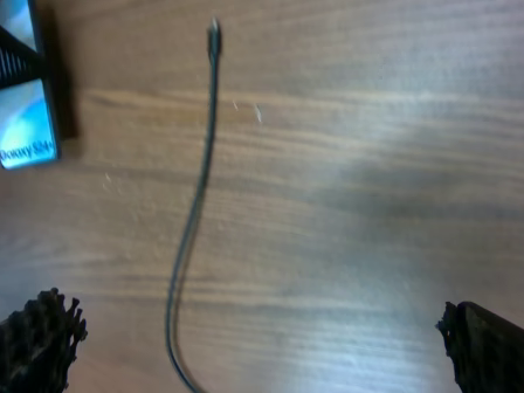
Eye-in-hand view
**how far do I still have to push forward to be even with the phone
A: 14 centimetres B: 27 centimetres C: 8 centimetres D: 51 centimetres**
B: 27 centimetres

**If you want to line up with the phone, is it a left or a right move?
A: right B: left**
B: left

